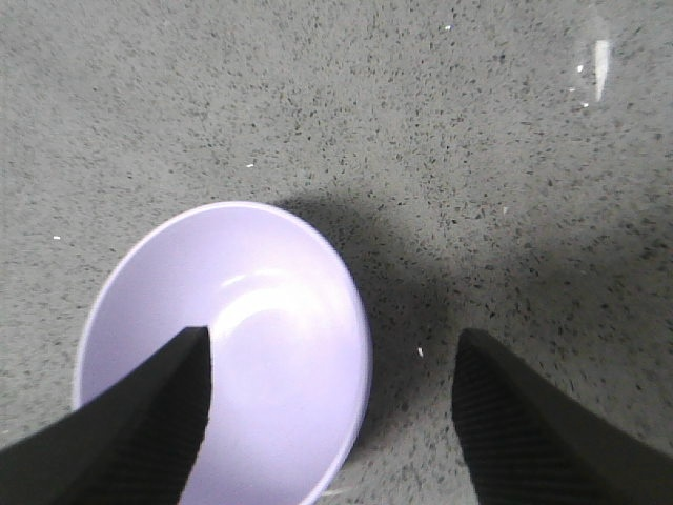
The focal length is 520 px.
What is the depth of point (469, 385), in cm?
10.8
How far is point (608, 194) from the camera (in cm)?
20.6
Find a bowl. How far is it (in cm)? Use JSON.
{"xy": [242, 268], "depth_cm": 23.5}
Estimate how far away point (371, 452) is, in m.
0.211
